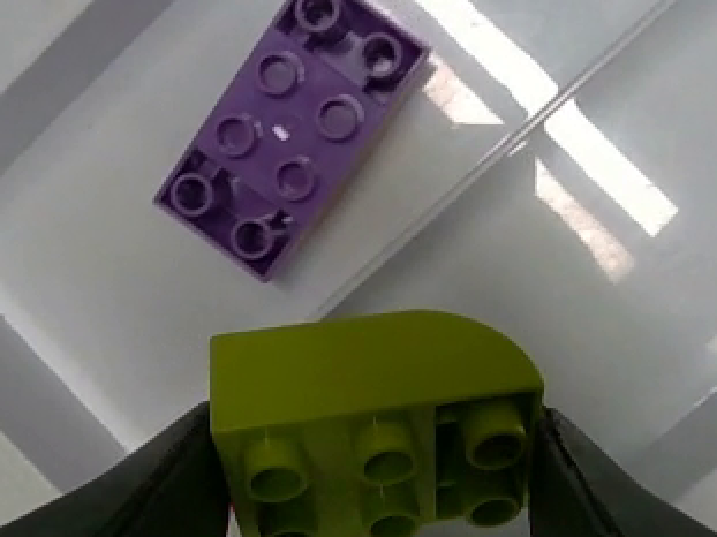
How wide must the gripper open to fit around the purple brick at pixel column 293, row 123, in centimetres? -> 3.3 centimetres
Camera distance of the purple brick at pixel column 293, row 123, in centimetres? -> 19.5 centimetres
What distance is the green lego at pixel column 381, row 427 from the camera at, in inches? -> 5.1 inches
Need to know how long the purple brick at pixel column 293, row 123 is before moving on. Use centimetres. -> 6.3 centimetres
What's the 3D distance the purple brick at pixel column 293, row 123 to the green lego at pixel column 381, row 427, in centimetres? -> 9.1 centimetres
